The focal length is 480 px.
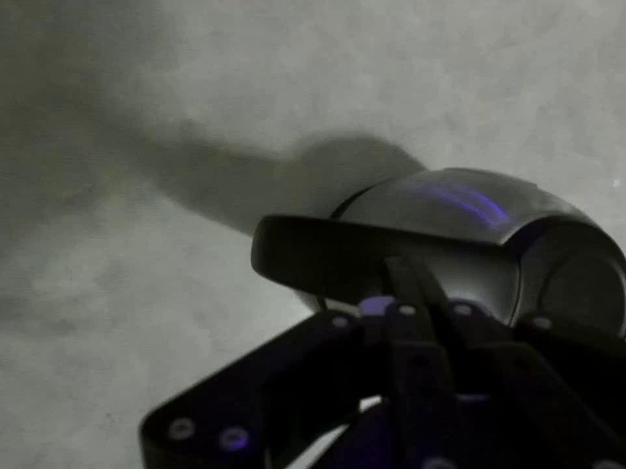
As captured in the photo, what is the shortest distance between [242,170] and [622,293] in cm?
29.3

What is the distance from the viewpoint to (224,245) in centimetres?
41.1

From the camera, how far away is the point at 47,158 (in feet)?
1.279

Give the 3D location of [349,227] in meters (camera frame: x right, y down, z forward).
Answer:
(0.016, -0.003, 0.207)

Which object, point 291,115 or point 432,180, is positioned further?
point 291,115

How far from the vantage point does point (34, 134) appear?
38.9 centimetres

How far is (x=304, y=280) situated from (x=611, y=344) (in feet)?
0.408

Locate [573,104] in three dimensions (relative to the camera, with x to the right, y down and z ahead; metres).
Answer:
(0.257, -0.128, 0.467)

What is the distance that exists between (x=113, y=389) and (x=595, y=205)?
1.564ft

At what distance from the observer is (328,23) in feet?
1.406

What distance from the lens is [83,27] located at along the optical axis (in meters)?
0.396

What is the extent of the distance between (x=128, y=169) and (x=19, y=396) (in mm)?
200

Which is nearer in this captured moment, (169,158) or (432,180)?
(432,180)

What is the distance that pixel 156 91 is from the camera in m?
0.404

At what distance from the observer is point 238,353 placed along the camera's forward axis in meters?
0.413

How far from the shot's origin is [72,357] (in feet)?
1.283

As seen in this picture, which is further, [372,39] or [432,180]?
[372,39]

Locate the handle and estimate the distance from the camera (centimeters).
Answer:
(323,253), 20.7 centimeters
